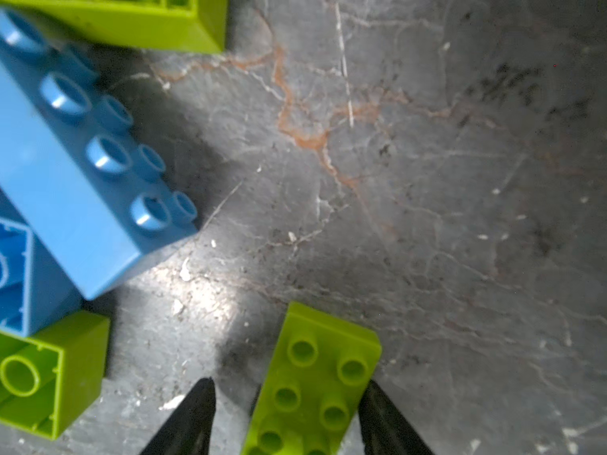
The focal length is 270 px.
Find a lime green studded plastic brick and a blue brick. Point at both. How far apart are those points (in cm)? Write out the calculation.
Lime green studded plastic brick: pixel (326, 351), depth ≈ 8.3 cm
Blue brick: pixel (45, 132), depth ≈ 5.9 cm
Offset in the image plane ≈ 8.6 cm
Depth offset = 8.3 - 5.9 = 2.4 cm
Total distance = √(offset in the image plane² + depth offset²) = √(8.6² + 2.4²) = 8.9 cm
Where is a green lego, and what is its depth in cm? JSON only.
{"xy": [186, 25], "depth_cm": 6.4}
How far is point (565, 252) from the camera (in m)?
0.082
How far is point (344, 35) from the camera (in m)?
0.077
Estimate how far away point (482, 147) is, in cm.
7.9
